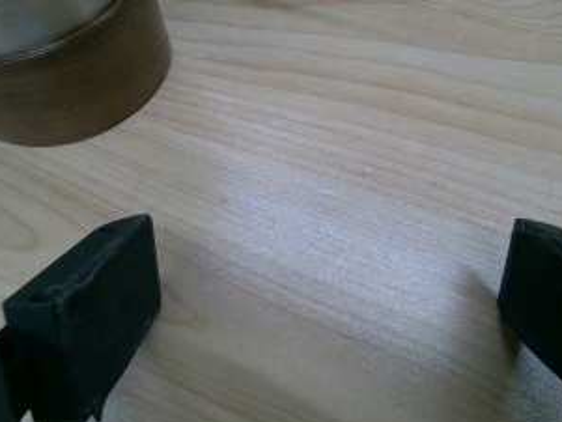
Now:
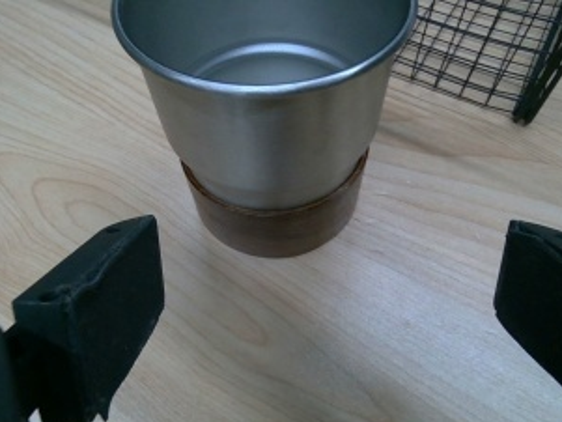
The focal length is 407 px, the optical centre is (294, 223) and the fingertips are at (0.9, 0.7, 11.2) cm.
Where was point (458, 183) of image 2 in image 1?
[298, 36]
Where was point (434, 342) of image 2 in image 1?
[255, 215]
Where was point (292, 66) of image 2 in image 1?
out of view
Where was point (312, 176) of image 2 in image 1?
out of view
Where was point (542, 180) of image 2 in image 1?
[399, 21]
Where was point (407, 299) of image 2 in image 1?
[225, 170]
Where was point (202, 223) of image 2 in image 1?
out of view
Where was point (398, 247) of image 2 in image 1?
[217, 113]
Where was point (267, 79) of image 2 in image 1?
out of view
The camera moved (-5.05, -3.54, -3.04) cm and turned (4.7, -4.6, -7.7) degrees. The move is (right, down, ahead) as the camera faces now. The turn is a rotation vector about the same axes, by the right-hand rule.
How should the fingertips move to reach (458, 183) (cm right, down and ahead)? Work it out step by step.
Match in image 1: (298, 36)
Lens distortion: small
Without the rotation = (298, 36) rotated by (-4.7, 4.6, 7.7) degrees = (352, 78)
Shift in x = 352 - 458 = -106 px
Pixels from centre = 352 - 294 = 58 px
Depth = (focal length * move right - pixels from centre * move ahead) / shift = (407 * (-5.05) - 58 * (-3.04)) / (-106) = (-2055.35 - (-176.32)) / (-106) = -1879.03 / (-106) = 17.7 cm
Right of the camera = (x - centre x) * depth / focal length = (458 - 294) * 17.7 / 407 = 7.1 cm
Down from the camera = (y - centre y) * depth / focal length = (183 - 223) * 17.7 / 407 = -1.7 cm
From the fingertips = (right, down, depth) - fingertips = (7.1, -1.7, 17.7) - (0.9, 0.7, 11.2) = (6.2, -2.4, 6.5) cm
Would the fingertips close on that exact spot? no
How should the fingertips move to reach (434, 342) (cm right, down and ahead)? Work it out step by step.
Match in image 1: (255, 215)
Lens distortion: small
Without the rotation = (255, 215) rotated by (-4.7, 4.6, 7.7) degrees = (287, 245)
Shift in x = 287 - 434 = -147 px
Pixels from centre = 287 - 294 = -7 px
Depth = (focal length * move right - pixels from centre * move ahead) / shift = (407 * (-5.05) - (-7) * (-3.04)) / (-147) = (-2055.35 - 21.28) / (-147) = -2076.63 / (-147) = 14.1 cm
Right of the camera = (x - centre x) * depth / focal length = (434 - 294) * 14.1 / 407 = 4.9 cm
Down from the camera = (y - centre y) * depth / focal length = (342 - 223) * 14.1 / 407 = 4.1 cm
From the fingertips = (right, down, depth) - fingertips = (4.9, 4.1, 14.1) - (0.9, 0.7, 11.2) = (4.0, 3.4, 2.9) cm
Would the fingertips close on that exact spot? no
